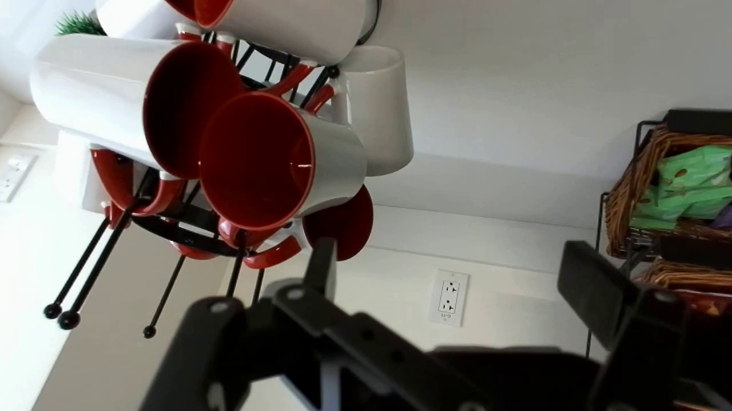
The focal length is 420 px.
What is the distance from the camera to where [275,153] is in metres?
0.334

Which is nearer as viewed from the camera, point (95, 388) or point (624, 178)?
point (624, 178)

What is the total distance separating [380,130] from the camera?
16.19 inches

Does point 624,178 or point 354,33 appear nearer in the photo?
point 354,33

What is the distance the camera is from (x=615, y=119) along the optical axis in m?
0.553

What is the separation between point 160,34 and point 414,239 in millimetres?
682

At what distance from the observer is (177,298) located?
0.910 meters

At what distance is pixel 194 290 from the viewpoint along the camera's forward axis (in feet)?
3.167

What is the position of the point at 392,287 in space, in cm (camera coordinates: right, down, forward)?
(5.1, 17.6, 91.3)

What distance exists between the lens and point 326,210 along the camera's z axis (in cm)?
42.5

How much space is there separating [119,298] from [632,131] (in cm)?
87.8

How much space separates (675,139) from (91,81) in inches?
23.83

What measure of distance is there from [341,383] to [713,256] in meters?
0.555

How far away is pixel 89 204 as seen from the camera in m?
0.387

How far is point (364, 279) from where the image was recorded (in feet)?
3.069

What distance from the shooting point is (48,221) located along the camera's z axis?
793 millimetres

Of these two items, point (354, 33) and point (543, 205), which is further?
point (543, 205)

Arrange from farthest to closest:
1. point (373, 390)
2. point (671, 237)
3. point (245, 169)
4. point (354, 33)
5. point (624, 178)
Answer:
point (624, 178), point (671, 237), point (354, 33), point (245, 169), point (373, 390)

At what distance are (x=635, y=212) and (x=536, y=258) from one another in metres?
0.265

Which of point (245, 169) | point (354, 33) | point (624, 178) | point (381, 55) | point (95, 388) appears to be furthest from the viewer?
point (95, 388)

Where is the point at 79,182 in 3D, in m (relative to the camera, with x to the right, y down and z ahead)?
(-0.257, -0.022, 0.373)

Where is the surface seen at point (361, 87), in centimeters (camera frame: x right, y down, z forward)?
(-0.7, -11.0, 38.5)

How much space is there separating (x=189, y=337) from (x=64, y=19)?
0.722 m
